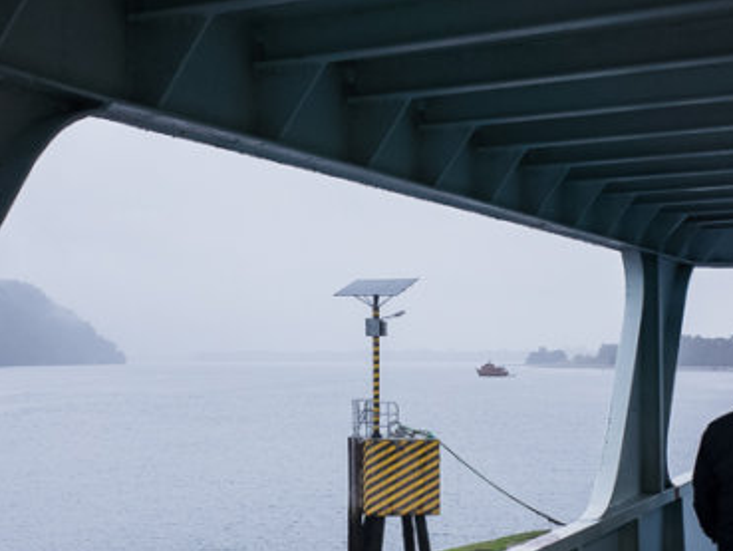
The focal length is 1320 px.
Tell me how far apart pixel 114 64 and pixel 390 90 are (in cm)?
127

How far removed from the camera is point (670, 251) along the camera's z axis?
8234 millimetres

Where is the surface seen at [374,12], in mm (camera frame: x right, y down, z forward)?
(20, -699, 3555)

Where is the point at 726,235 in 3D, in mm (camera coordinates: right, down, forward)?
(2389, -259, 8830)

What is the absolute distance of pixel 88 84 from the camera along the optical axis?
9.64 ft

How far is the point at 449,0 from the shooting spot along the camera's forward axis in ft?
11.4

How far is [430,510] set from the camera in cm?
2399

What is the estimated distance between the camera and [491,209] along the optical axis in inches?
210

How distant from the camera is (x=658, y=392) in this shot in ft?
26.4

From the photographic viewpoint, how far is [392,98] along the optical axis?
421 centimetres

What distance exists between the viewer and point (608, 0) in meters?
3.35

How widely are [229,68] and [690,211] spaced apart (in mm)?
4723

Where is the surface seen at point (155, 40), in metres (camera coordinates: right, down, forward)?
(-0.51, -0.56, 3.17)

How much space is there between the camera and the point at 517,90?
15.0 feet
